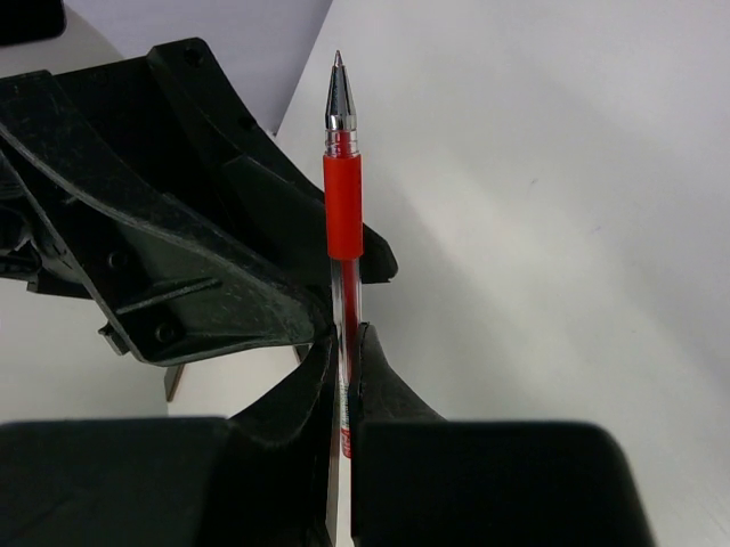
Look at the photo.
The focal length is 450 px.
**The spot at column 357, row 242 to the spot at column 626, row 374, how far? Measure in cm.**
15.1 centimeters

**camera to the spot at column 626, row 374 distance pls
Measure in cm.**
20.4 centimeters

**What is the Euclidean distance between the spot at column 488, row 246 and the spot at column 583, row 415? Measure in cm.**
11.4 centimeters

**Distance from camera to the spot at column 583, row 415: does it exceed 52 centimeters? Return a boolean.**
False

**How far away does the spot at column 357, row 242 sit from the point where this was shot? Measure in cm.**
13.3 centimeters

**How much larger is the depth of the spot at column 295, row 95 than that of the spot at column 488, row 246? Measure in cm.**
32.6 centimeters

